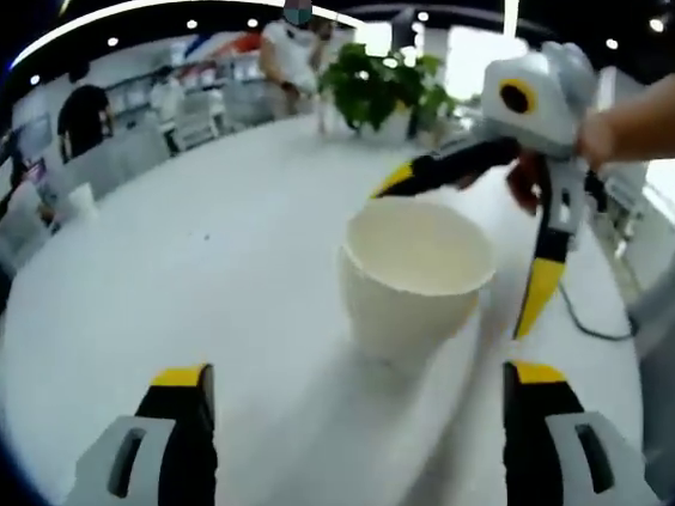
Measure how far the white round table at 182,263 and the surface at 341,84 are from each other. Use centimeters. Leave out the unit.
56.9
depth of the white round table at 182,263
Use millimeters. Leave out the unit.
290
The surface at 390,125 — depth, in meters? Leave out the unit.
0.636
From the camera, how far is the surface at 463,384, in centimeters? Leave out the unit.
16.6
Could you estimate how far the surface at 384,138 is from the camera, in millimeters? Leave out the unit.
679
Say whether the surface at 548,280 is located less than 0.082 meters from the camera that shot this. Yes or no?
No
